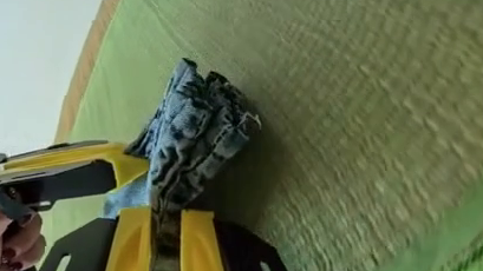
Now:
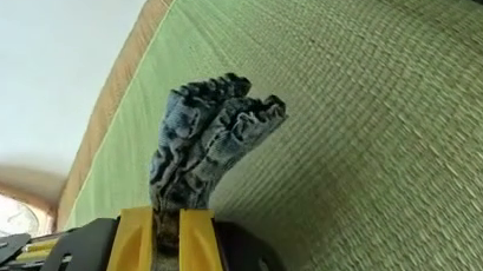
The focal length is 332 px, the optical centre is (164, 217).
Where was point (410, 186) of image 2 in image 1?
[343, 113]
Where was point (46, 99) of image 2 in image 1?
[15, 97]
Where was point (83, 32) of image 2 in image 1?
[46, 26]
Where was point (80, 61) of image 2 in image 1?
[46, 56]
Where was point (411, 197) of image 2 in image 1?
[345, 124]
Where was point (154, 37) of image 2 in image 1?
[112, 23]
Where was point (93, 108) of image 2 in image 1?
[63, 102]
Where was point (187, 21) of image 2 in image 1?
[139, 2]
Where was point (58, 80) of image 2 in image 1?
[25, 77]
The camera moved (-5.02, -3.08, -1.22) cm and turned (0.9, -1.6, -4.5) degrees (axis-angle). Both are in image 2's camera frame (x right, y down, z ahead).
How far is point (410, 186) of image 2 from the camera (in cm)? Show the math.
Match in image 1: (343, 113)
Lens distortion: too large to triangulate
Estimated depth ≈ 19.3 cm
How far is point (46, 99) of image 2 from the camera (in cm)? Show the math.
Match in image 1: (15, 97)
Lens distortion: too large to triangulate
Estimated depth ≈ 124.9 cm
